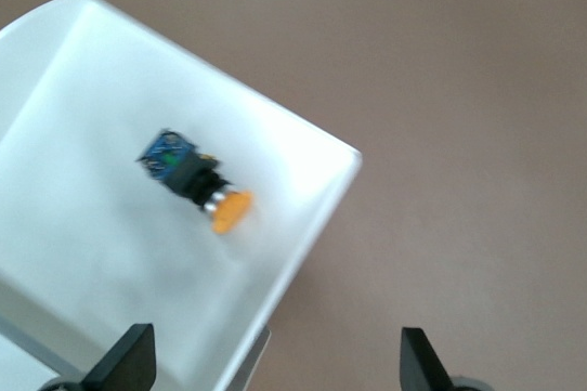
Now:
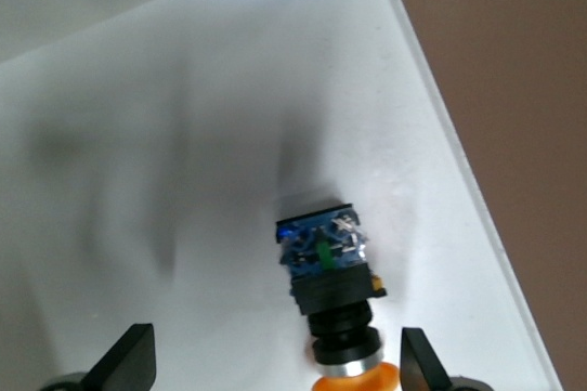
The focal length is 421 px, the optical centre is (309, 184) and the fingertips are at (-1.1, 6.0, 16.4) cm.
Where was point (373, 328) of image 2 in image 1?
[221, 178]
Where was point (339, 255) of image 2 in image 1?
[179, 156]
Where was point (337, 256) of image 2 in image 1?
[178, 157]
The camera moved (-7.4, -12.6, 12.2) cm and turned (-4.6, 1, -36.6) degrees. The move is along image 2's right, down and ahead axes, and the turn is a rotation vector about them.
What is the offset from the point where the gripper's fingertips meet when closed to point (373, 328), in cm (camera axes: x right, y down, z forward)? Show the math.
In image 1: (221, 178)
Lens distortion: small
With the camera's turn undone = (221, 178) rotated by (4.6, -1, 36.6) degrees = (245, 92)
Disparity in y = 92 - 328 = -236 px
Pixels from centre = 92 - 184 = -92 px
Depth = (focal length * move down - pixels from centre * move ahead) / disparity = (421 * (-12.6) - (-92) * 12.2) / (-236) = (-5304.6 - (-1122.4)) / (-236) = -4182.2 / (-236) = 17.7 cm
Right of the camera = (x - centre x) * depth / focal length = (373 - 309) * 17.7 / 421 = 2.7 cm
Down from the camera = (y - centre y) * depth / focal length = (328 - 184) * 17.7 / 421 = 6.1 cm
From the fingertips = (right, down, depth) - fingertips = (2.7, 6.1, 17.7) - (-1.1, 6.0, 16.4) = (3.8, 0.1, 1.3) cm
Between the fingers? maybe
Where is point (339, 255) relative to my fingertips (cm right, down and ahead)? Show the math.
In image 1: (179, 156)
Lens distortion: small
With the camera's turn undone = (179, 156) rotated by (4.6, -1, 36.6) degrees = (223, 48)
Disparity in y = 48 - 255 = -207 px
Pixels from centre = 48 - 184 = -136 px
Depth = (focal length * move down - pixels from centre * move ahead) / disparity = (421 * (-12.6) - (-136) * 12.2) / (-207) = (-5304.6 - (-1659.2)) / (-207) = -3645.4 / (-207) = 17.6 cm
Right of the camera = (x - centre x) * depth / focal length = (339 - 309) * 17.6 / 421 = 1.3 cm
Down from the camera = (y - centre y) * depth / focal length = (255 - 184) * 17.6 / 421 = 3.0 cm
From the fingertips = (right, down, depth) - fingertips = (1.3, 3.0, 17.6) - (-1.1, 6.0, 16.4) = (2.4, -3.0, 1.2) cm
Between the fingers? no
